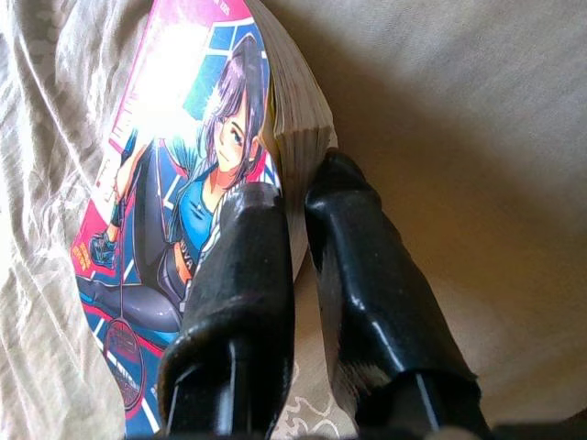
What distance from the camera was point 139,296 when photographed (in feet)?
0.629

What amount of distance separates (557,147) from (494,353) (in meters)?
0.059

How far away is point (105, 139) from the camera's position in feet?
0.720

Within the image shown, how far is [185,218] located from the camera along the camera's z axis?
159 mm

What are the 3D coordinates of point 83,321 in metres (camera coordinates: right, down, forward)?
(-0.138, 0.070, 0.245)

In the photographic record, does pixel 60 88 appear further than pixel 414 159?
Yes

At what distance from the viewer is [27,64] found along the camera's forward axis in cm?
26.8

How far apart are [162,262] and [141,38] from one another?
0.377ft

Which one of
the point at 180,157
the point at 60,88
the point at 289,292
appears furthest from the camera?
the point at 60,88

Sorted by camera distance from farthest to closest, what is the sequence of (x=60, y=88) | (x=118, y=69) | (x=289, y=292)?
(x=60, y=88), (x=118, y=69), (x=289, y=292)

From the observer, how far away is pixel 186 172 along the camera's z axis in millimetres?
161

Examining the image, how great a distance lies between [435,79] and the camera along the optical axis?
0.106m

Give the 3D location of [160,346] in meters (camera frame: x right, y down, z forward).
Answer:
(-0.063, 0.063, 0.178)

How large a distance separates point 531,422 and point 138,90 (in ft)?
0.715

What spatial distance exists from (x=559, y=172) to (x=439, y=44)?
4.8 centimetres

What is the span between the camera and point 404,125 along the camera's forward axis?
0.113 meters

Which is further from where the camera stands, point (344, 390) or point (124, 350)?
point (124, 350)

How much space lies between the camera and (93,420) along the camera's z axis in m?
0.242

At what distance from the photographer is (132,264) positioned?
0.196 meters

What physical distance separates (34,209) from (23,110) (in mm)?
75

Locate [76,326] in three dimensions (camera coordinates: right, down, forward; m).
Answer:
(-0.145, 0.075, 0.250)

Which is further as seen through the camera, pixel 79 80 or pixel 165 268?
pixel 79 80
